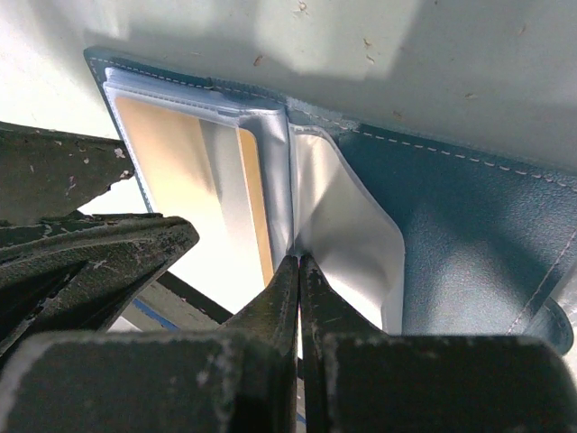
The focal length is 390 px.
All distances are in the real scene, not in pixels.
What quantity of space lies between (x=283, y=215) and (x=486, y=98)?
0.224 ft

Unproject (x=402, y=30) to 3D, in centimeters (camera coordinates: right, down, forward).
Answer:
(2.3, -3.8, 7.8)

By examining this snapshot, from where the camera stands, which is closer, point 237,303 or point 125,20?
point 125,20

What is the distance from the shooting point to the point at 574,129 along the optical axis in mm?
73

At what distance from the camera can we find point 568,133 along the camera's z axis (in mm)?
74

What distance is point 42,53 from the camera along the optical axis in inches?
6.12

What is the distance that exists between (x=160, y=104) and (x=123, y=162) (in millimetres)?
48

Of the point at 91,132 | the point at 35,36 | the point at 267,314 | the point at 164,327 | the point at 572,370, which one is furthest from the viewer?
the point at 164,327

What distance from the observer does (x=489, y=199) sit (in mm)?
89

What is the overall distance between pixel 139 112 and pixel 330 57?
0.219 feet

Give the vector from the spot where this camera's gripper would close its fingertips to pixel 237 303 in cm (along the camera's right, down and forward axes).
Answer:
(-3.1, 2.8, 5.7)

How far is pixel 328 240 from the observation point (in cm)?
12.5

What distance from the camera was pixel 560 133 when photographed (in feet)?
0.244

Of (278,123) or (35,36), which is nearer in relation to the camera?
(278,123)

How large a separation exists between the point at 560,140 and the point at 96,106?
160 mm

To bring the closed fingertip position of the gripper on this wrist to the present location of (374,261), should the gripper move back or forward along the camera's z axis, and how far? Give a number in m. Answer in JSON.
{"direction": "back", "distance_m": 0.030}

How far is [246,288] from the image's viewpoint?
18.2 centimetres

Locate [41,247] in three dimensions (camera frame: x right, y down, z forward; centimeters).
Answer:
(-5.9, 0.8, 9.5)

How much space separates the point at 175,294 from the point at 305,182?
166mm

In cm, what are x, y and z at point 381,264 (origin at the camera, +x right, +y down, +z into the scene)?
(2.9, 1.5, 11.9)

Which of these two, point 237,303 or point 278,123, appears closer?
point 278,123

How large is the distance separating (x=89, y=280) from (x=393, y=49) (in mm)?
99

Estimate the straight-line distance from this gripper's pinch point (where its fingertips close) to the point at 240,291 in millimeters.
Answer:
52

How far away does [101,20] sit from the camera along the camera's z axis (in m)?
0.125

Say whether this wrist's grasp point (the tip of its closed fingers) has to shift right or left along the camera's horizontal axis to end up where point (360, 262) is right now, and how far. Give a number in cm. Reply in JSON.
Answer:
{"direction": "right", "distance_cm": 1.8}

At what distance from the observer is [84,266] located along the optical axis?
0.351 ft

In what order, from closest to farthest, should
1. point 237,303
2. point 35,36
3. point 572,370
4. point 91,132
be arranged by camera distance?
point 572,370
point 35,36
point 91,132
point 237,303
